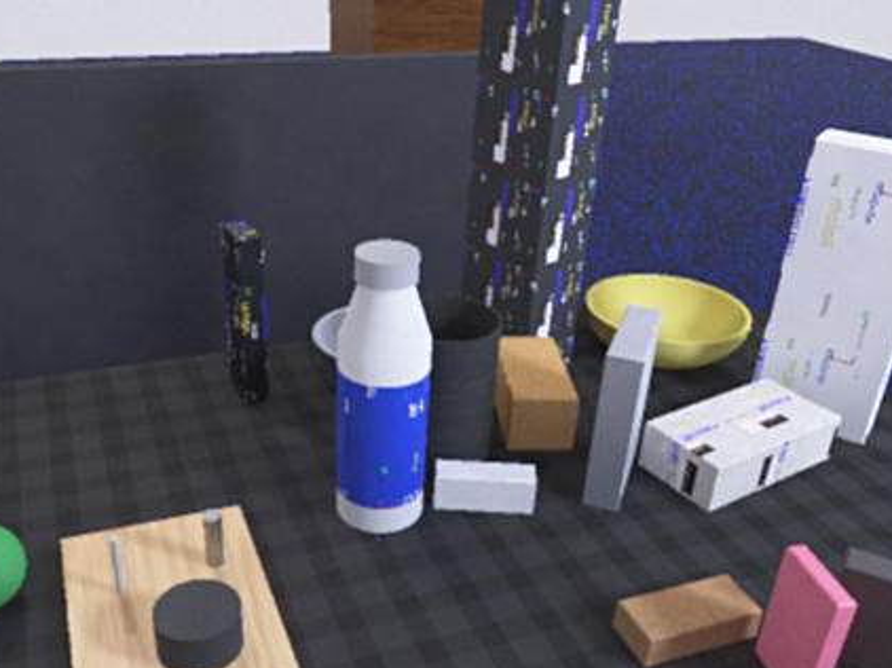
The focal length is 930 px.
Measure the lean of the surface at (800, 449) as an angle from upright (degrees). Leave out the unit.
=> 0
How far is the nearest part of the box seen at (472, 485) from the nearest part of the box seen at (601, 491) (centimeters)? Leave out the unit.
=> 2.8
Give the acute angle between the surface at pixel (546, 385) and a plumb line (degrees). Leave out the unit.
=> 90
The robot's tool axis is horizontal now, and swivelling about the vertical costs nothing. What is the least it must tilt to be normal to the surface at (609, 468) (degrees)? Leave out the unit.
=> 0
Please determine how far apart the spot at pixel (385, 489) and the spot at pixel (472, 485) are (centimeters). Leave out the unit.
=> 5.1
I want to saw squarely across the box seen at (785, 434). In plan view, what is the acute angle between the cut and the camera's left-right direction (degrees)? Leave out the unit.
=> 53
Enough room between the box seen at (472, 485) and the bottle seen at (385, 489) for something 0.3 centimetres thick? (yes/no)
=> yes
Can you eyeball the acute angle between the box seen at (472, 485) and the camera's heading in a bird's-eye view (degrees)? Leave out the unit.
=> 88
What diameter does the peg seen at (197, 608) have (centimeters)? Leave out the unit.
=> 3.7
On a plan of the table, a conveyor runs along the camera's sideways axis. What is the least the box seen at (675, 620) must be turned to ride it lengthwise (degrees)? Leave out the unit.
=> 23
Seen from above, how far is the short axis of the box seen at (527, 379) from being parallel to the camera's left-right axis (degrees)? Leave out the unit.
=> 7
